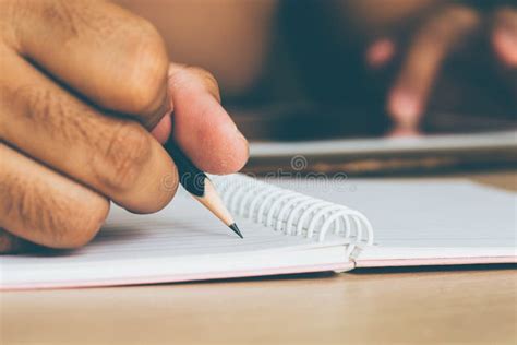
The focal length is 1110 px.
Find the distance between the white spiral binding located at (292, 211) and the camera. (in meters)
About 0.392 meters.
Estimate the white spiral binding located at (292, 211)'s real width, not how big it looks in the image. (in meters)
About 0.015 meters.
Width of the pencil located at (200, 186) please. (in meters)
About 0.008 meters.
